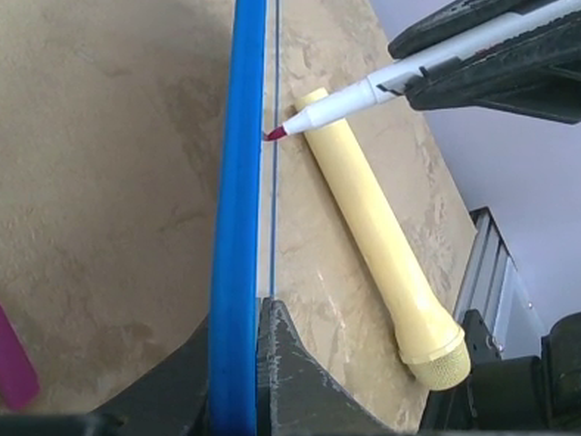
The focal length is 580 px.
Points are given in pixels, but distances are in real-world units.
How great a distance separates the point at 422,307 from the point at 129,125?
24.0 cm

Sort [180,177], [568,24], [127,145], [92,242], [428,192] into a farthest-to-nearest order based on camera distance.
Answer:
[428,192], [180,177], [127,145], [92,242], [568,24]

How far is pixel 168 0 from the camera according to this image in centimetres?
33.1

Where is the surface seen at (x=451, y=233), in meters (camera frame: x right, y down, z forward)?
(0.170, 0.016, 0.608)

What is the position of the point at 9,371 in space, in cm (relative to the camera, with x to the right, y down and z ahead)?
(-9.3, 5.1, 18.8)

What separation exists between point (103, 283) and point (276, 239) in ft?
0.425

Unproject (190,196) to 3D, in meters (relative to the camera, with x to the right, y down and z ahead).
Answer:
(-0.051, -0.011, 0.297)

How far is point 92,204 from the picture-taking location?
0.245 m

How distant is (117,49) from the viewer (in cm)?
28.5

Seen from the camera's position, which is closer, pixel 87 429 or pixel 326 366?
pixel 87 429

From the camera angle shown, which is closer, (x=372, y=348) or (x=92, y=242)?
(x=92, y=242)

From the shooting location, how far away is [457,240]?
2.027 feet

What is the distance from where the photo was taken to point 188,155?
1.001 feet

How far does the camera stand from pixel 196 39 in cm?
34.3

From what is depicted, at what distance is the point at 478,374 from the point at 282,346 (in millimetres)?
413

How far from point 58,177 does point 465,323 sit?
0.422m

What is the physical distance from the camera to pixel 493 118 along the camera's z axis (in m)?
0.661

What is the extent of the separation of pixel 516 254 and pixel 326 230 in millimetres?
422

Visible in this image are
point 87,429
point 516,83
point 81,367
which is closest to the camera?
point 87,429

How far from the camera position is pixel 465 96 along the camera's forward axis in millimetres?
174

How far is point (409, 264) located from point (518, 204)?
35.2 cm

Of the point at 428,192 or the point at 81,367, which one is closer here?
the point at 81,367

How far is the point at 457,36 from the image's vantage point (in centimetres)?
16.7
